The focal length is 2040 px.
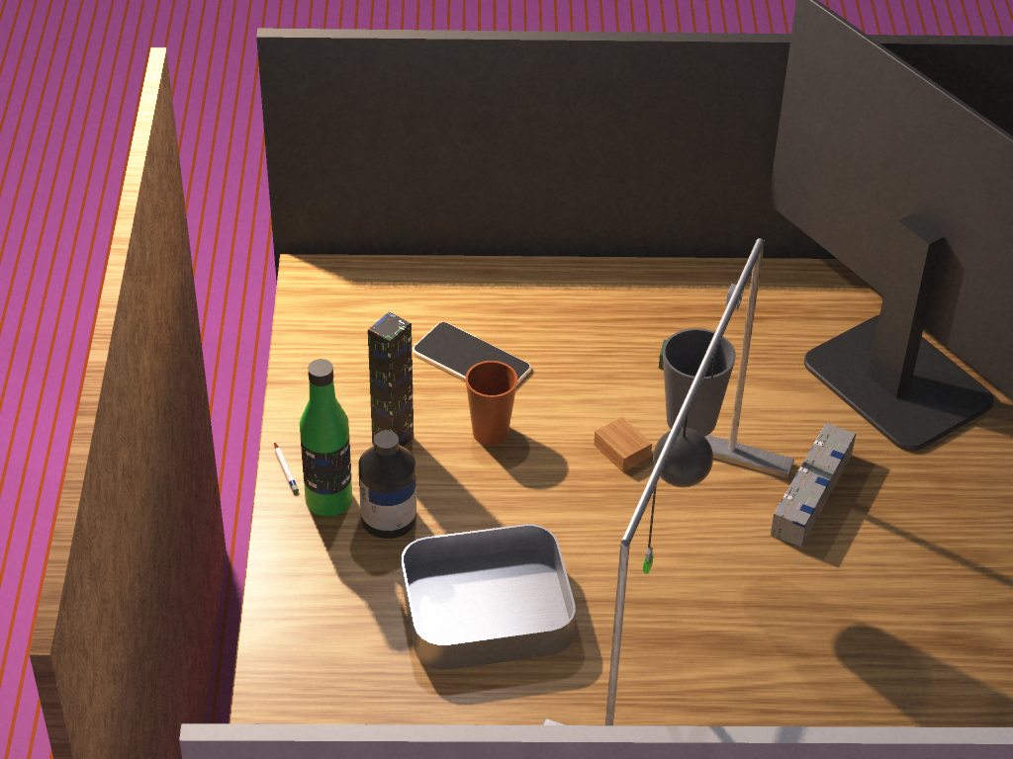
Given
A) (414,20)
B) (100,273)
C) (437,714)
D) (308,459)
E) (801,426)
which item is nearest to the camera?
(437,714)

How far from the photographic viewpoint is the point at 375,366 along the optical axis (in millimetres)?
2551

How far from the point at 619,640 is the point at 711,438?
0.552 m

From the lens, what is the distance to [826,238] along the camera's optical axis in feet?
9.025

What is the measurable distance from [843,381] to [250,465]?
47.14 inches

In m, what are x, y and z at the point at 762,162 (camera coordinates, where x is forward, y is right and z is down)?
(2.832, 0.354, -0.301)

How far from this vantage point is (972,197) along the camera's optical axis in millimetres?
2470

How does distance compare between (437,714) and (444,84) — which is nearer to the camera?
(437,714)

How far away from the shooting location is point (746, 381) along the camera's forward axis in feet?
9.034

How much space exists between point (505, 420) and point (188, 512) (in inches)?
22.15

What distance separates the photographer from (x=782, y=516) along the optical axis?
8.288 feet

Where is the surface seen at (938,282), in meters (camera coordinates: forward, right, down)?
(2.591, 0.547, -0.123)

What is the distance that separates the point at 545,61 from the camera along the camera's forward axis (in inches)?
106.72

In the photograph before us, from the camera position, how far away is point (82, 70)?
170.82 inches

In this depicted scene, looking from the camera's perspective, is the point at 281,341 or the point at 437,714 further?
the point at 281,341

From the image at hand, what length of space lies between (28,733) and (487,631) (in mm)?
1011

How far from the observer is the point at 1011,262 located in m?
2.460
